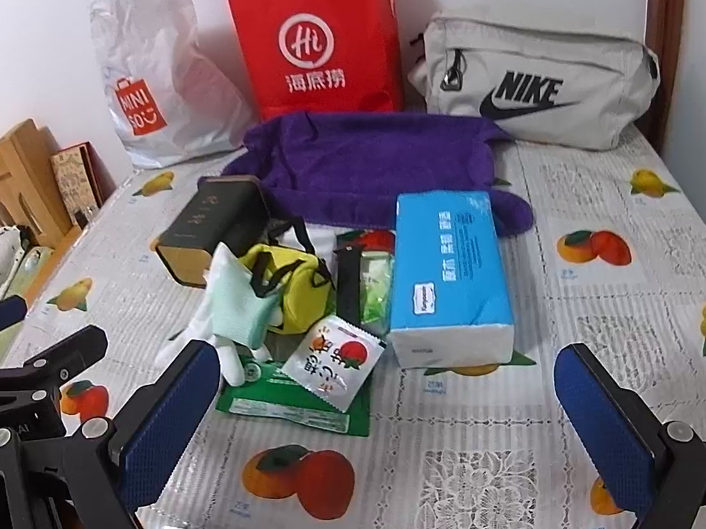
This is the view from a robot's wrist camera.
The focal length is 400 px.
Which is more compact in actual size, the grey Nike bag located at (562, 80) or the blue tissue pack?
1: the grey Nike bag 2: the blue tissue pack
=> 2
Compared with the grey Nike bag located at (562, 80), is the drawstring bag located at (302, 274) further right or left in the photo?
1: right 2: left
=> 2
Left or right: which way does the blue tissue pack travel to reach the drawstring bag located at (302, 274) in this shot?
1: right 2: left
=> 2
